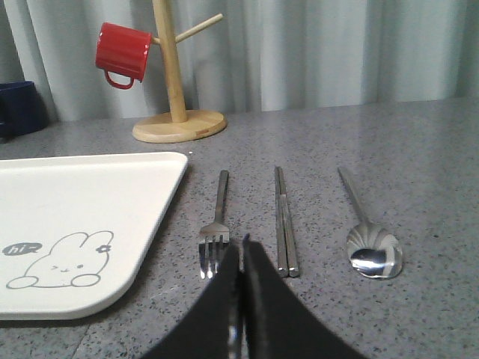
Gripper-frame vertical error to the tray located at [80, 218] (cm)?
9.2 centimetres down
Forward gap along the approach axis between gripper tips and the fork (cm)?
15.0 centimetres
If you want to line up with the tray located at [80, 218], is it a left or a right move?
left
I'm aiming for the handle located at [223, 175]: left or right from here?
left
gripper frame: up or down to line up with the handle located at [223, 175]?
down
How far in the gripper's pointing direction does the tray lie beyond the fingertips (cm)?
21.0 centimetres
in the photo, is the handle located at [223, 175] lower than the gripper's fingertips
no
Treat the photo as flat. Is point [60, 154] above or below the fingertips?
above
